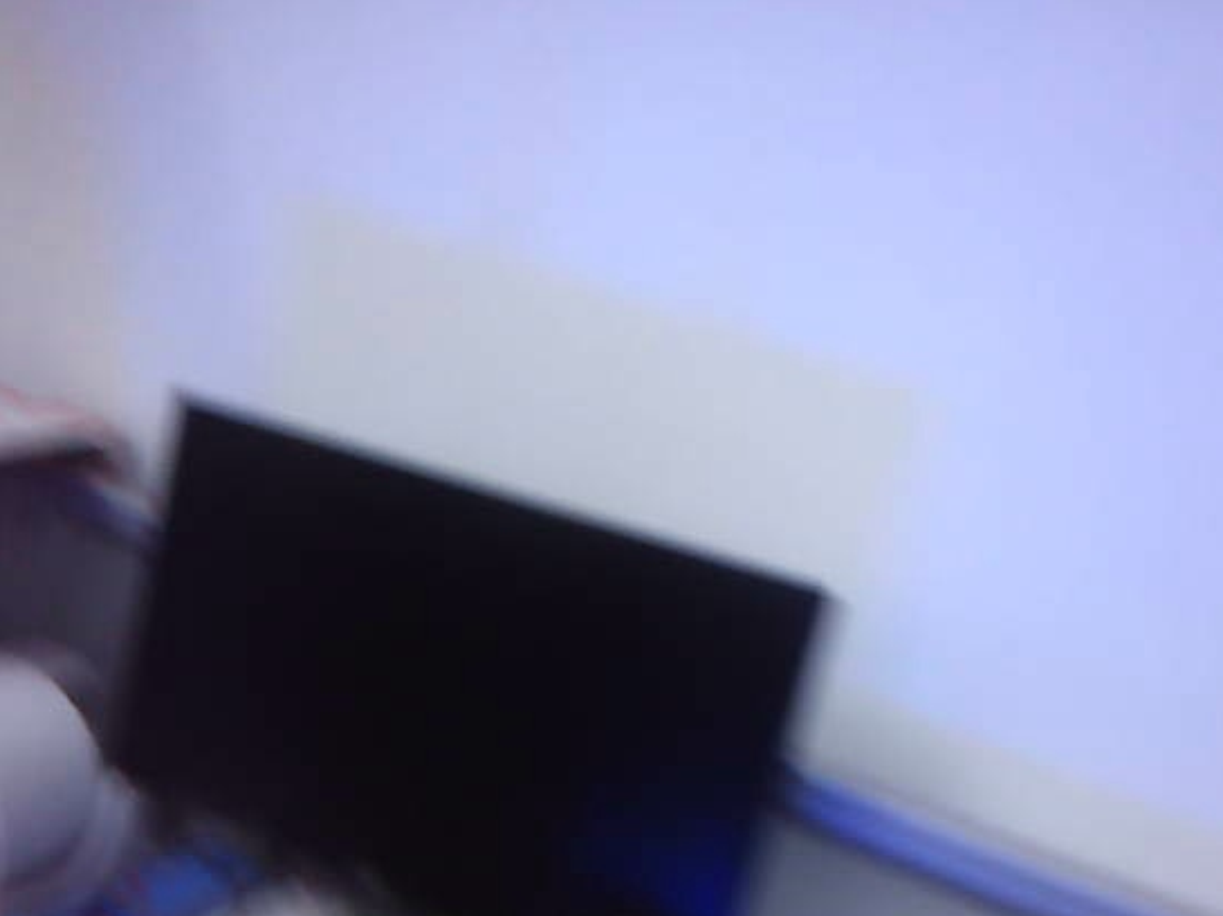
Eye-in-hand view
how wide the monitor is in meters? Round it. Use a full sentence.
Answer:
The width of the monitor is 0.30 m.
